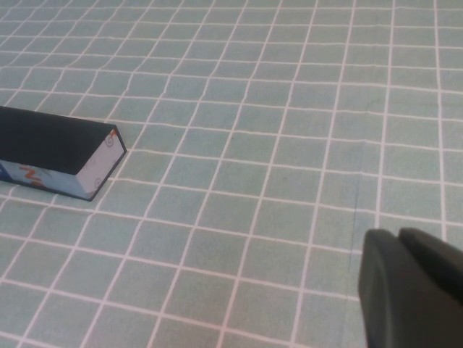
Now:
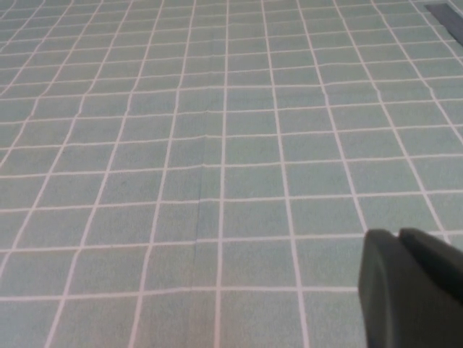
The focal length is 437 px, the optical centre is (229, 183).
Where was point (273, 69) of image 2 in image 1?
[441, 70]
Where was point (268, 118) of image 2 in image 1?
[430, 128]
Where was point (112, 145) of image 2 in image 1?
[274, 137]
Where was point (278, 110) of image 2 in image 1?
[442, 120]
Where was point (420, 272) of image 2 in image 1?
on the gripper
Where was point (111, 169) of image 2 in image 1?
[274, 162]
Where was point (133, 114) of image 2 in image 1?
[294, 106]
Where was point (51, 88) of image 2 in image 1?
[219, 67]
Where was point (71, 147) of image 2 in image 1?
[239, 134]
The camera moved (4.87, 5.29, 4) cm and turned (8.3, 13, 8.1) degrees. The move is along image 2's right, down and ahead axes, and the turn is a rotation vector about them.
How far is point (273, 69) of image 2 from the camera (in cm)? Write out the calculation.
Same point in image 1: (441, 70)
Lens distortion: small
Without the rotation = (441, 70) rotated by (-8.3, -13, -8.1) degrees = (313, 122)
Disparity in y = 122 - 69 = 53 px
Pixels from centre = 122 - 183 = -61 px
Depth = (focal length * move down - pixels from centre * move ahead) / disparity = (437 * 5.29 - (-61) * 4) / 53 = (2311.73 - (-244)) / 53 = 2555.73 / 53 = 48.2 cm
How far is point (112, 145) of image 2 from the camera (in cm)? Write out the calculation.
Same point in image 1: (274, 137)
Lens distortion: small
Without the rotation = (274, 137) rotated by (-8.3, -13, -8.1) degrees = (172, 202)
Disparity in x = 172 - 112 = 60 px
Pixels from centre = 172 - 229 = -57 px
Depth = (focal length * move right - pixels from centre * move ahead) / disparity = (437 * 4.87 - (-57) * 4) / 60 = (2128.19 - (-228)) / 60 = 2356.19 / 60 = 39.3 cm
